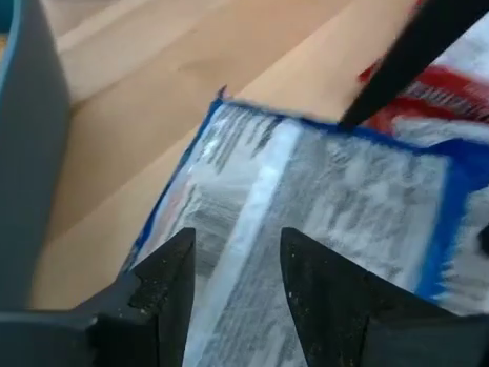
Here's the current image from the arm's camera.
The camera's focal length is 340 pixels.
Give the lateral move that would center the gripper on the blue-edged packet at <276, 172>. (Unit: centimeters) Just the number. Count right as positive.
+1.9
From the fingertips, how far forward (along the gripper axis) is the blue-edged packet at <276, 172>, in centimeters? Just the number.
3.8
